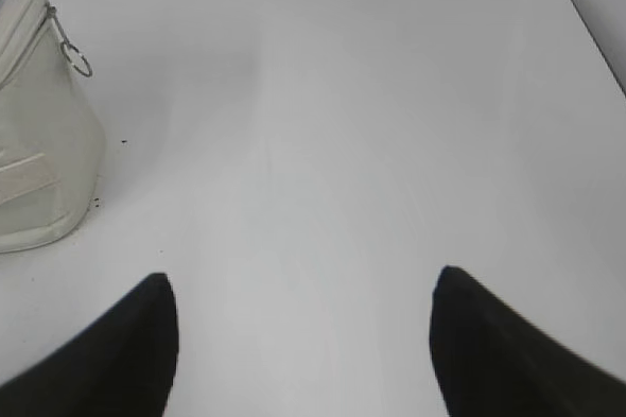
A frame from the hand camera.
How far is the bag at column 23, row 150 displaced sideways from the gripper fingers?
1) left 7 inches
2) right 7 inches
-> 1
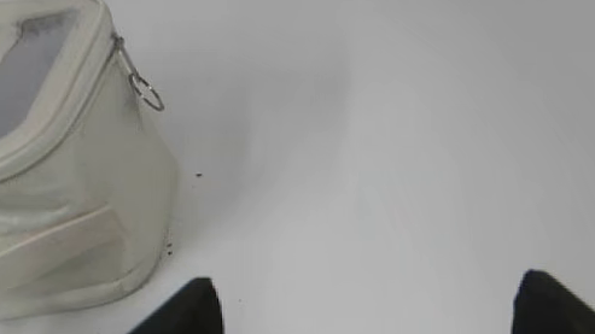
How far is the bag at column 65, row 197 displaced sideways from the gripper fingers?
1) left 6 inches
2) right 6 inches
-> 1
